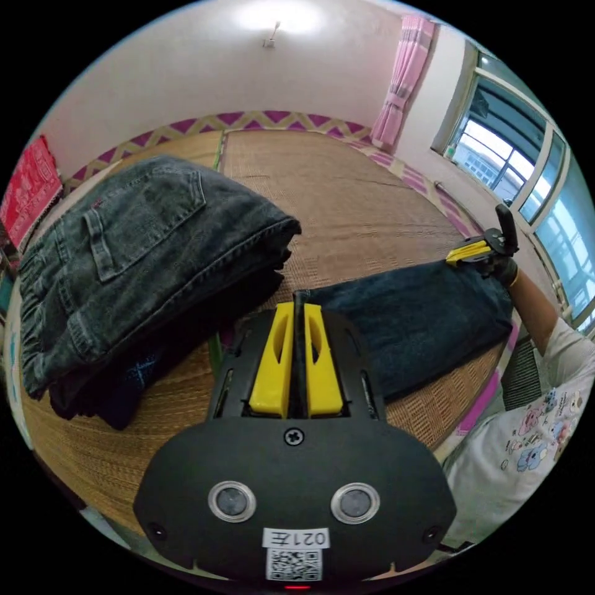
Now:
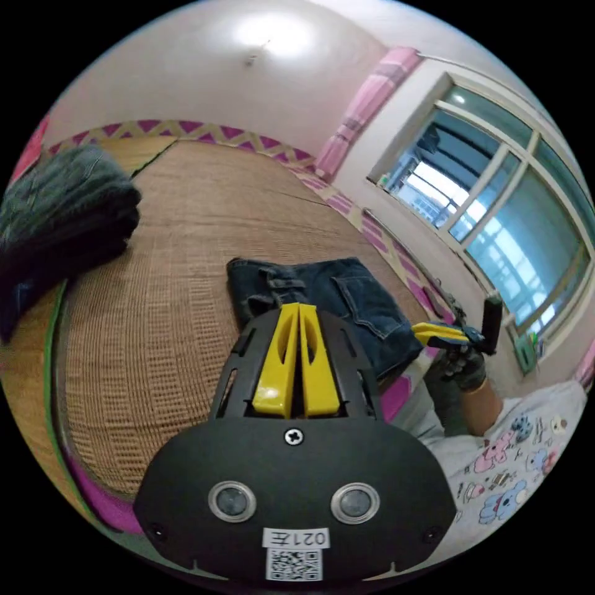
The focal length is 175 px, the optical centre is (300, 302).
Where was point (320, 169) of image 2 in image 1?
[377, 140]
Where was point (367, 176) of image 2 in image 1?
[432, 147]
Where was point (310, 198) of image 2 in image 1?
[394, 182]
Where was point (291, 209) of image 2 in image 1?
[392, 204]
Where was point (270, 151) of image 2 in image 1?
[322, 128]
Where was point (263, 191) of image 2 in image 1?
[357, 184]
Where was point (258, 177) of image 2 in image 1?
[338, 164]
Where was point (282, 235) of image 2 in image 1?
[404, 242]
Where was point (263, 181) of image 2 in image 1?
[346, 169]
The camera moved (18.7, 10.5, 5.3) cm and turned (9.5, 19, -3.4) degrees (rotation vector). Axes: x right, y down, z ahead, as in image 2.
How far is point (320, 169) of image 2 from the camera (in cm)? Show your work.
In image 1: (377, 140)
Lens distortion: too large to triangulate
Estimated depth ≈ 163.8 cm
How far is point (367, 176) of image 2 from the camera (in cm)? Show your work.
In image 1: (432, 147)
Lens distortion: too large to triangulate
Estimated depth ≈ 134.8 cm
